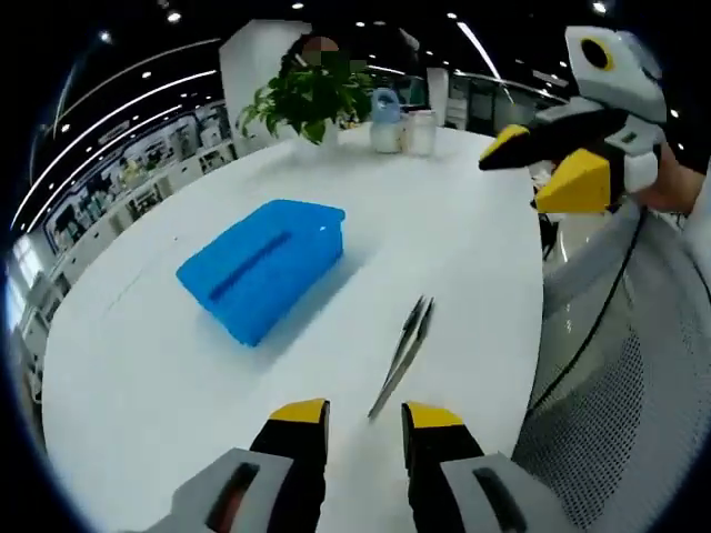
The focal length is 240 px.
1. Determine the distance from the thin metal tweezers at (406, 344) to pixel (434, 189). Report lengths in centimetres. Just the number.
33.8
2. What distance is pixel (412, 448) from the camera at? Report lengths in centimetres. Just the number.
7.2
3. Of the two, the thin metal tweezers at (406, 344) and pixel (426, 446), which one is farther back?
thin metal tweezers at (406, 344)
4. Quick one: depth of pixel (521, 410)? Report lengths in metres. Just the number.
0.138
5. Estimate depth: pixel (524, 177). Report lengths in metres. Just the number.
0.522
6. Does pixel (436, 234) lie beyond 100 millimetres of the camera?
Yes.
